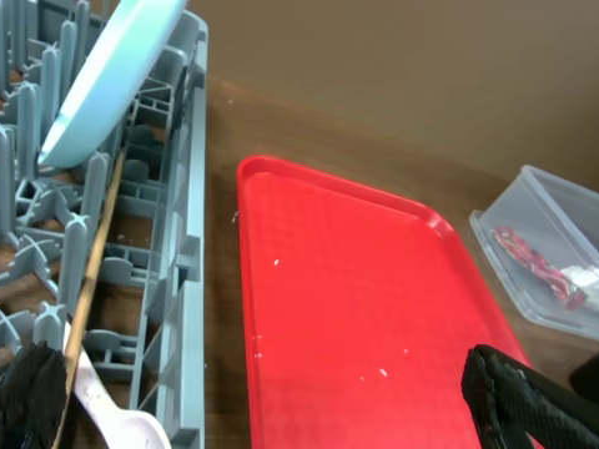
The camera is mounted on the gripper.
Q: Verify: point (442,77) has smaller depth from the camera than the white spoon at pixel (120,418). Return JSON.
A: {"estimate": false}
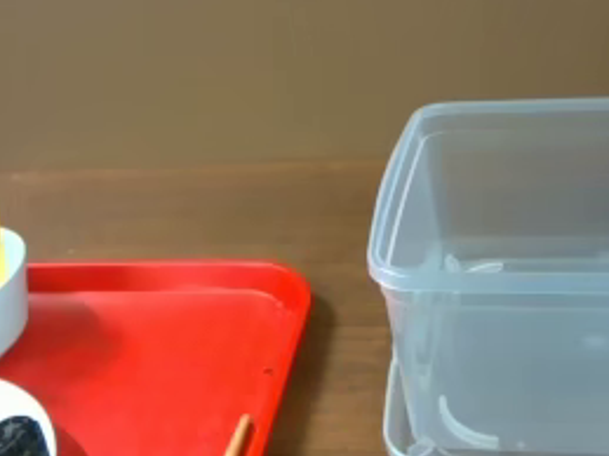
Q: Verify: point (346,424) has smaller depth from the camera than point (135,31). Return JSON.
A: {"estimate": true}
